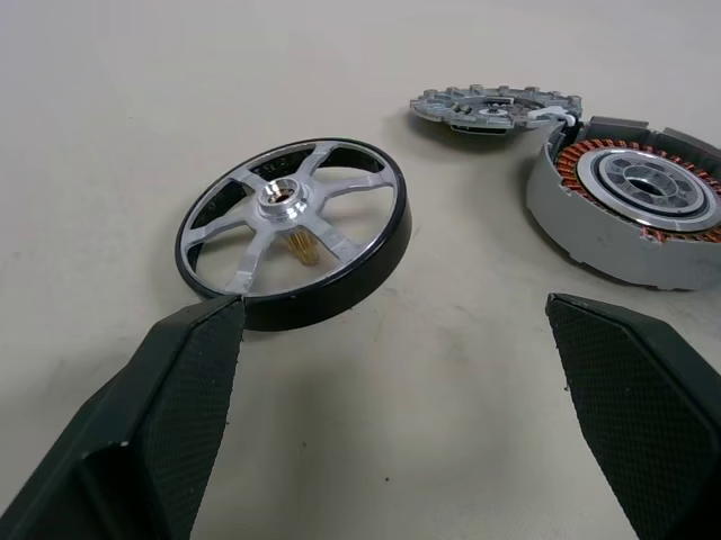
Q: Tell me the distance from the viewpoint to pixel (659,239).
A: about 15.2cm
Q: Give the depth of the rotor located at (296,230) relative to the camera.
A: about 15.4cm
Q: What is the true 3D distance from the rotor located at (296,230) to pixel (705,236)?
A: about 14.7cm
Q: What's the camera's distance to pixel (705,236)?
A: about 15.7cm
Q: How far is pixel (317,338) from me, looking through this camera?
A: about 14.6cm
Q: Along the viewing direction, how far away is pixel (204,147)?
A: about 21.9cm
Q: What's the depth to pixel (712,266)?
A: about 14.8cm
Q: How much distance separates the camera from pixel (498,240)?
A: about 17.7cm
